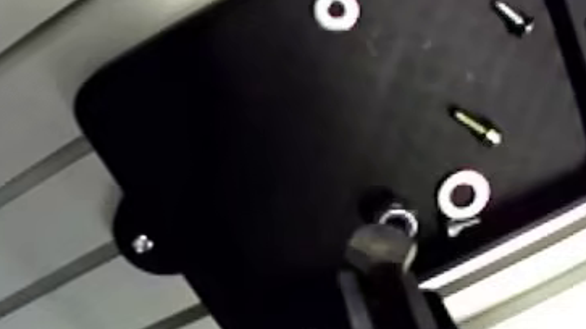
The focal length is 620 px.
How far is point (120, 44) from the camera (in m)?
0.237
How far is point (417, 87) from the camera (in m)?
0.247
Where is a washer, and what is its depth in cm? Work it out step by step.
Location: (464, 179)
Edge pixels: (452, 218), (475, 171)
Size in pixels = √((475 - 452)² + (218 - 171)²) = 52 px
Real size ≈ 2.4 cm
Depth = focal length · real size / size in pixels = 620 · 2.4 / 52 = 28.6 cm
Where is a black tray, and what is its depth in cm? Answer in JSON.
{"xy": [263, 118], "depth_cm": 25.2}
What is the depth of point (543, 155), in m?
0.262
